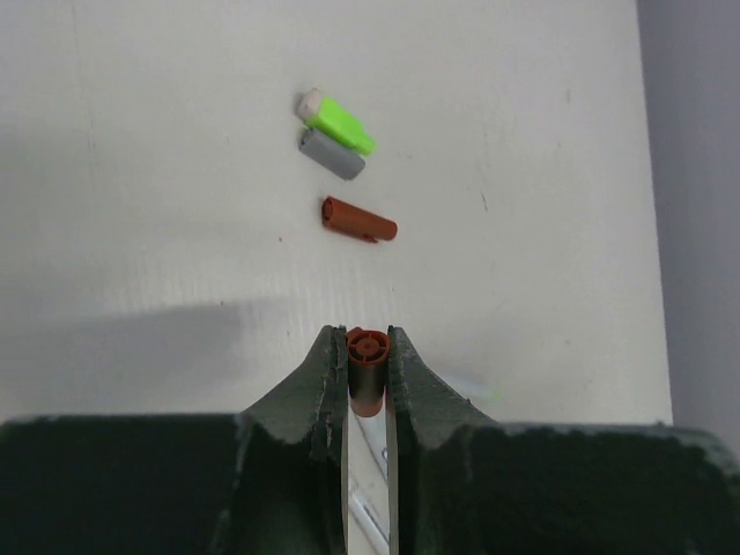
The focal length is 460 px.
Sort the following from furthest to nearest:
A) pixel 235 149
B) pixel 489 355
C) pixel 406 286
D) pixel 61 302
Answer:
pixel 489 355
pixel 406 286
pixel 235 149
pixel 61 302

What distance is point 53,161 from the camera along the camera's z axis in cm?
15.0

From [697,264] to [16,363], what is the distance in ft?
1.900

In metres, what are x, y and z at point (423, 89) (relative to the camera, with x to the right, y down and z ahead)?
(0.031, -0.111, 0.261)

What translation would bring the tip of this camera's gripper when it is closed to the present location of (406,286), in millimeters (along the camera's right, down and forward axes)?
(19, -16, 98)

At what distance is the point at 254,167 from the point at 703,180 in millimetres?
488

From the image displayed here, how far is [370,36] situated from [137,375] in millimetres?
198

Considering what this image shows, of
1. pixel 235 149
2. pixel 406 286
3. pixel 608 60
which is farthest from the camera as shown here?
pixel 608 60

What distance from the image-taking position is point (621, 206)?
1.385 ft

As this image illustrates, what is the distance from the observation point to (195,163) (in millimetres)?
179

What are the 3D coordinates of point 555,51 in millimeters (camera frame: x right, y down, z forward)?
(146, -183, 355)

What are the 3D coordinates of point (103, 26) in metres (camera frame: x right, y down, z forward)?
(-0.095, -0.091, 0.160)

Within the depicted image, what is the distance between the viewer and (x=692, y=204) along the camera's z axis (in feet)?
1.575

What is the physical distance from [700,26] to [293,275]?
51.5 centimetres

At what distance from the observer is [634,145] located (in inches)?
17.54

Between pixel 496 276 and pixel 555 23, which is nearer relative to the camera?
pixel 496 276

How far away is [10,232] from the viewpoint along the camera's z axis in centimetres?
14.2

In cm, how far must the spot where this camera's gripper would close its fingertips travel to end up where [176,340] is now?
7.8

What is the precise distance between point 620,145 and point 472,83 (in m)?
0.218

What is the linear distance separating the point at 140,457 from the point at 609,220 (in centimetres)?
44.5

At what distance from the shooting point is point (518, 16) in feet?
1.064

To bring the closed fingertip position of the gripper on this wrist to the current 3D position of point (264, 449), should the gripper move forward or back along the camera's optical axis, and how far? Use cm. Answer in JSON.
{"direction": "back", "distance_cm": 10.8}

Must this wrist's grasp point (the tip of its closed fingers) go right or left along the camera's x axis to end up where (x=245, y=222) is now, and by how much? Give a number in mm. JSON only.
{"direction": "left", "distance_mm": 53}

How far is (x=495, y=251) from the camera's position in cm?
29.8

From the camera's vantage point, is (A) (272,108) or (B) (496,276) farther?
(B) (496,276)

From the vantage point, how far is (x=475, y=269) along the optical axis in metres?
0.285

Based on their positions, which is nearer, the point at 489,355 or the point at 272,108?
the point at 272,108
